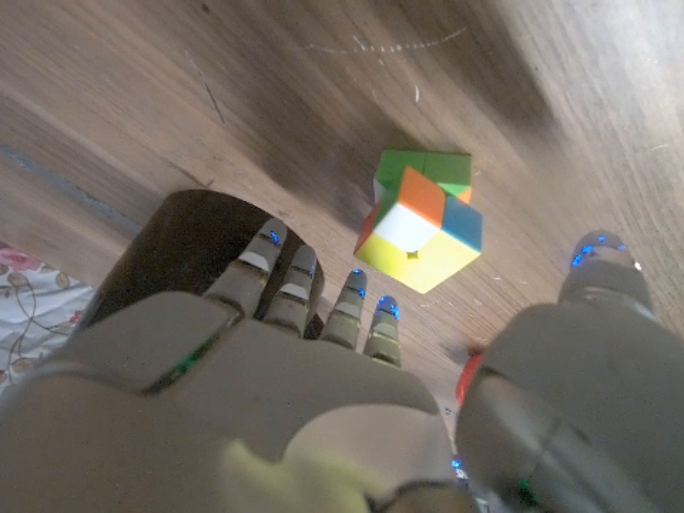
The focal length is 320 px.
Of the cube at pixel (419, 220) and pixel (2, 73), the camera is closer to the cube at pixel (419, 220).
By my estimate, pixel (579, 83) is 0.13 meters from the camera.
Seen from the camera, pixel (533, 150) lies at a depth of 0.15 meters.
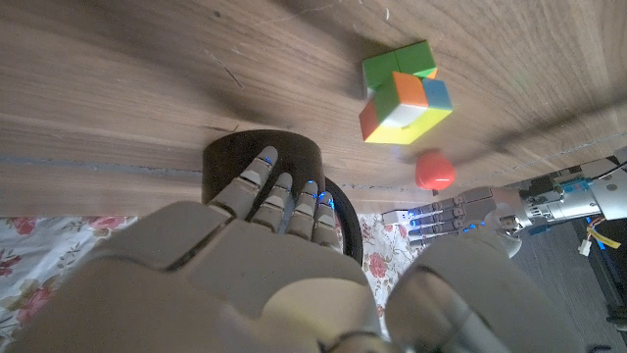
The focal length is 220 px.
Of the red ball at pixel (433, 171) and pixel (568, 311), the camera is closer to the red ball at pixel (433, 171).
By my estimate, the black kettle at pixel (294, 153) is 0.24 meters from the camera.
Seen from the camera, pixel (439, 157) lies at a depth of 0.35 meters.
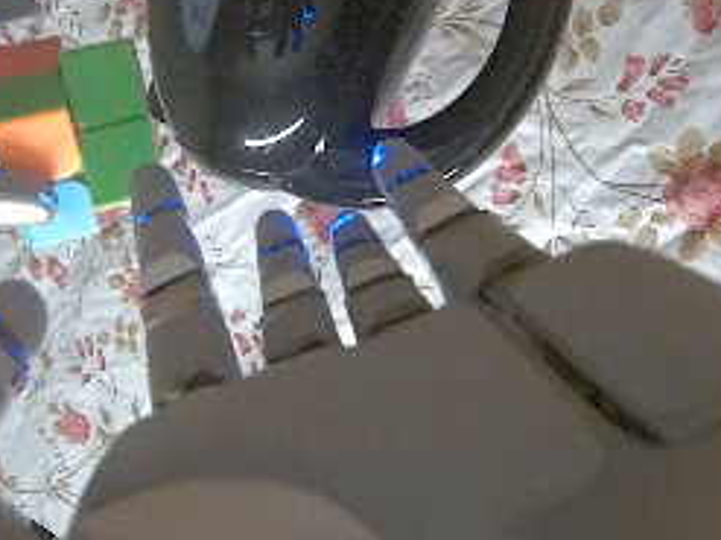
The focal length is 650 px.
Of pixel (535, 164) and the cube at pixel (68, 135), the camera is closer to the cube at pixel (68, 135).
By my estimate, pixel (541, 229) is 0.63 meters from the camera.
Seen from the camera, pixel (232, 118) lies at a depth of 0.30 meters.
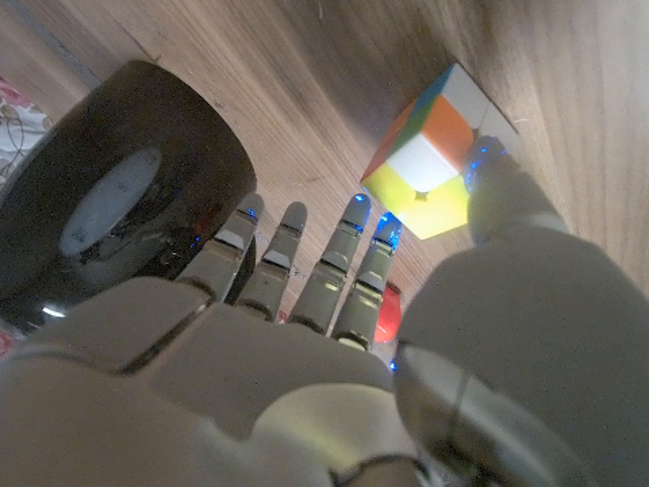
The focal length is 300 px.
Of the kettle at pixel (107, 203) and pixel (521, 114), the camera is closer to pixel (521, 114).
By my estimate, the cube at pixel (427, 153) is 0.13 meters from the camera.
Seen from the camera, pixel (138, 149) lies at a depth of 0.23 meters.
